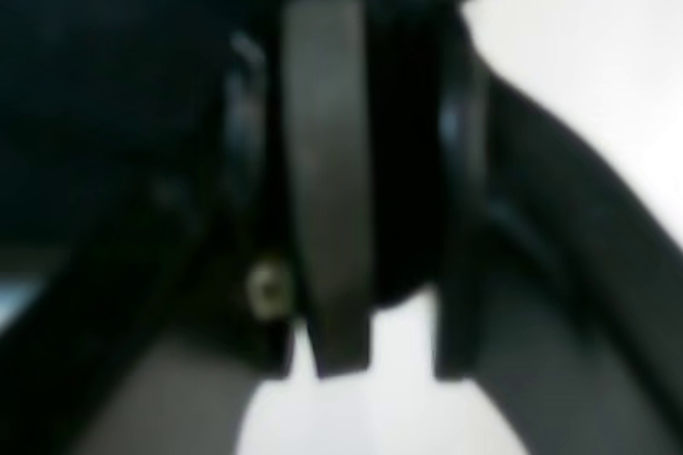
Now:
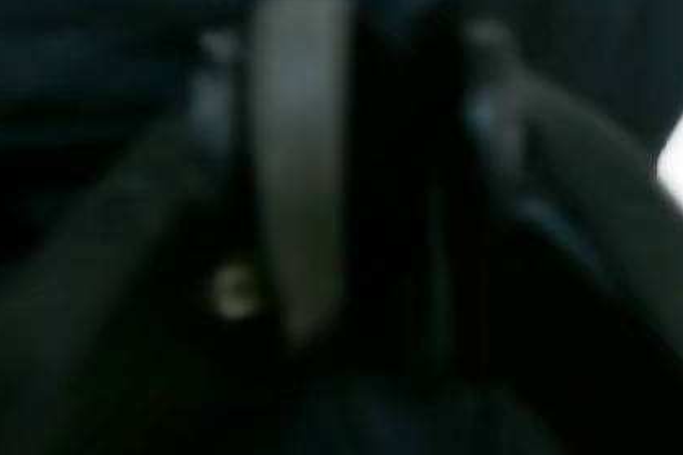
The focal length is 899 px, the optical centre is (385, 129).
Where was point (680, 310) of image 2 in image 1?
on the gripper
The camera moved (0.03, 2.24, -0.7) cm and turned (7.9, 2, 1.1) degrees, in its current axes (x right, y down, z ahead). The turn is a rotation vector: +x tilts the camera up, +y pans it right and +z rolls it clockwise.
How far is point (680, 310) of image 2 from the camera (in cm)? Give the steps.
Same point in image 1: it moves with the camera, so can't triangulate
Estimated depth: about 6.7 cm
